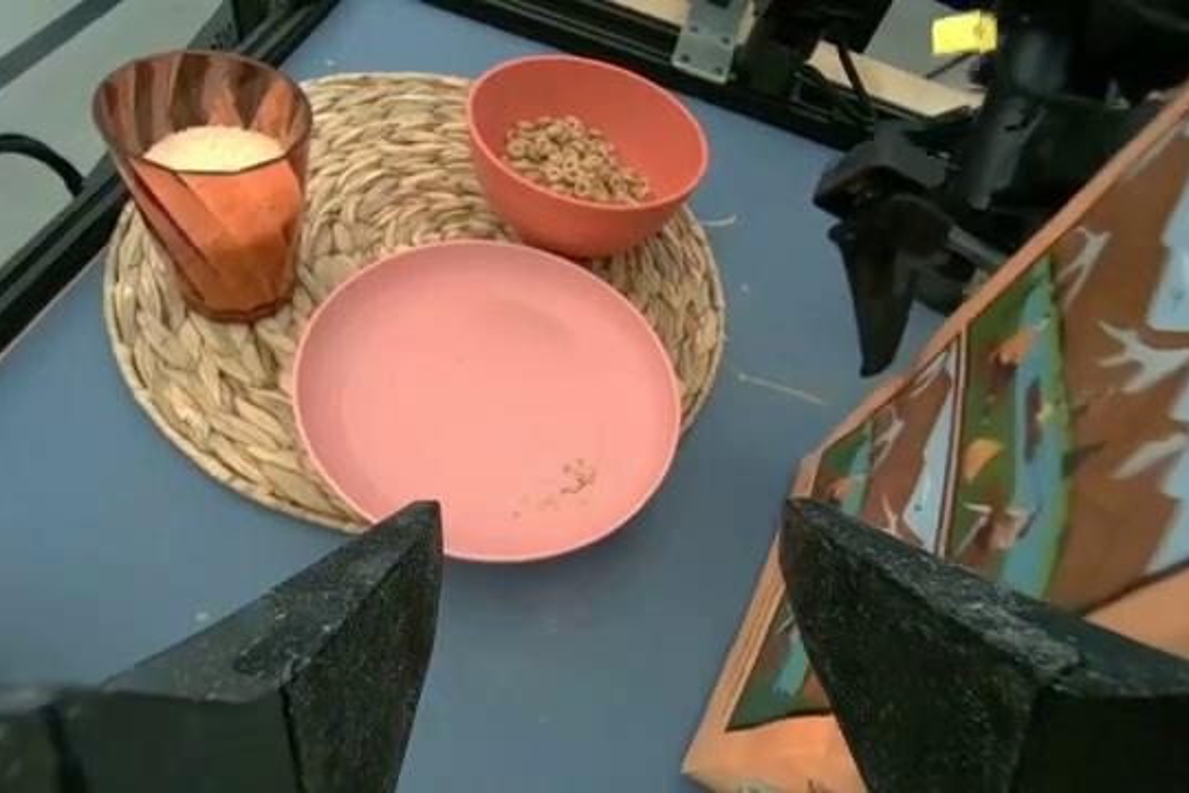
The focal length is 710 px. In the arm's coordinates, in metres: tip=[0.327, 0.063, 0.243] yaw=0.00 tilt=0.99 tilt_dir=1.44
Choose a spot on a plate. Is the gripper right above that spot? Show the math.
Plate: pixel (485, 386)
Spot straight below the gripper: (473, 776)
Error right in the image: about -0.010 m
Error up in the image: about 0.193 m
Image right, in the arm's axes = (cos(yaw), sin(yaw)) = (cos(0.00), sin(0.00)) = (1.000, 0.000)
Image up, in the arm's axes = (-sin(yaw), cos(yaw)) = (0.000, 1.000)
Move = error right * image right + error up * image up = -0.010 * (1.000, 0.000) + 0.193 * (0.000, 1.000) = (-0.010, 0.193) m
Goal = tip + move = (0.327, 0.063) + (-0.010, 0.193) = (0.317, 0.256) m
Distance to move = sqrt((-0.010)^2 + 0.193^2) = 0.193 m
Lined up (within 0.02 m)? 0.193 >= 0.02, so no
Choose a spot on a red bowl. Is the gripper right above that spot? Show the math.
Red bowl: pixel (540, 87)
Spot straight below the gripper: (473, 776)
Error right in the image: about 0.005 m
Error up in the image: about 0.396 m
Image right, in the arm's axes = (cos(yaw), sin(yaw)) = (cos(0.00), sin(0.00)) = (1.000, 0.000)
Image up, in the arm's axes = (-sin(yaw), cos(yaw)) = (0.000, 1.000)
Move = error right * image right + error up * image up = 0.005 * (1.000, 0.000) + 0.396 * (0.000, 1.000) = (0.005, 0.396) m
Goal = tip + move = (0.327, 0.063) + (0.005, 0.396) = (0.332, 0.459) m
Distance to move = sqrt(0.005^2 + 0.396^2) = 0.396 m
Lined up (within 0.02 m)? 0.396 >= 0.02, so no
